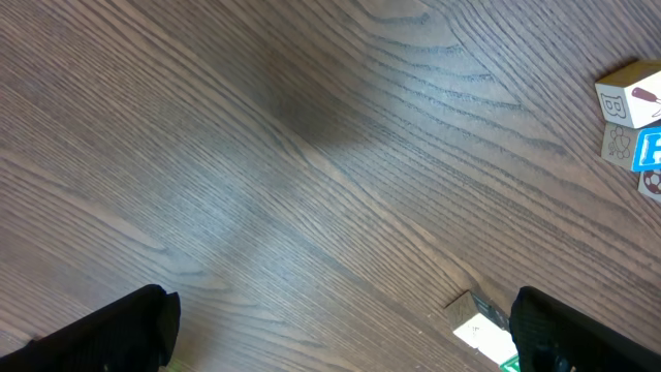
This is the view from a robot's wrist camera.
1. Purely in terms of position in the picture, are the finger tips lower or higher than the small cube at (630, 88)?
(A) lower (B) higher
A
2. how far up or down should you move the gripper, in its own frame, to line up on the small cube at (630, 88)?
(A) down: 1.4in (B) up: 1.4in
B
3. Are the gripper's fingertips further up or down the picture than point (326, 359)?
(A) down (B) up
B
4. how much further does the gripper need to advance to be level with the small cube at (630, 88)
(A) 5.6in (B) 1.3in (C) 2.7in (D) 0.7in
A
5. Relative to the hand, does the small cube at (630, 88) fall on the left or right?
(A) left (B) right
B
